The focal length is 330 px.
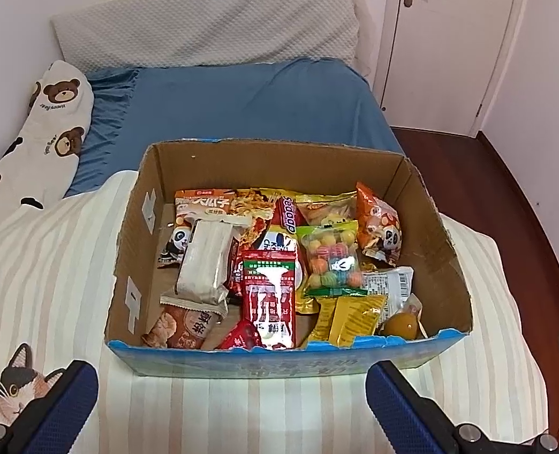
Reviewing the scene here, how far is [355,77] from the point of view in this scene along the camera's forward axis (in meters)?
1.457

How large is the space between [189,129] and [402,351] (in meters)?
1.108

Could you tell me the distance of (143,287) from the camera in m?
0.335

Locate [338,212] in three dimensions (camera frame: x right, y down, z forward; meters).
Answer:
(0.078, -0.019, 0.426)

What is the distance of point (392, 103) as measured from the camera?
1.917 meters

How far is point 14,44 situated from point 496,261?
1.791 m

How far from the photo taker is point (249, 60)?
5.041ft

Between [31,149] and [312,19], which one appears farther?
[312,19]

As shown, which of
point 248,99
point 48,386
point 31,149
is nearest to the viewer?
point 48,386

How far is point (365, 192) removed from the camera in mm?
407

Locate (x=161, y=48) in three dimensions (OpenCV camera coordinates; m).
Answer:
(-0.553, -0.923, 1.409)

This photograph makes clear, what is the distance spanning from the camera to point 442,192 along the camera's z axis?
66.81 inches

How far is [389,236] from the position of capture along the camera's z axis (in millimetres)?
392

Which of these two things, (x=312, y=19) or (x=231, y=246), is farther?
(x=312, y=19)

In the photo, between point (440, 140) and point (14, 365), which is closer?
point (14, 365)

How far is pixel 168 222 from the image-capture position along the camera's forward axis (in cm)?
43.0

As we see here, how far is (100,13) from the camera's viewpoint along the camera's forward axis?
119.7 centimetres

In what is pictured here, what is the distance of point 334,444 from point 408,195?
0.319 metres

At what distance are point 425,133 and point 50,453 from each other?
7.651ft

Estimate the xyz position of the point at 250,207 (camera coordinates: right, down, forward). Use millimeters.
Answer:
(-36, -25, 412)

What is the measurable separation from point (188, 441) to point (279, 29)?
167.3 cm

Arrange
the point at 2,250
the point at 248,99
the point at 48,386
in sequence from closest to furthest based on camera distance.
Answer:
the point at 48,386 < the point at 2,250 < the point at 248,99

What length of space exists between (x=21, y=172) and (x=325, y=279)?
3.708ft
